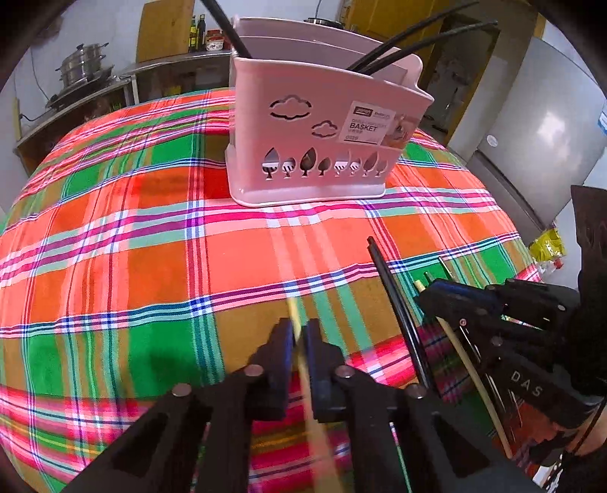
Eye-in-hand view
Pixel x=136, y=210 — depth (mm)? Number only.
146

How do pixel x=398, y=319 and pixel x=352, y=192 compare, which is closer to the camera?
pixel x=398, y=319

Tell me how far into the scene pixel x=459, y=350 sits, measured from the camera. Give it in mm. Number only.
132

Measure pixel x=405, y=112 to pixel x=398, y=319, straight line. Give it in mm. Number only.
147

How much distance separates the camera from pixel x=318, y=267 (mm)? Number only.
151

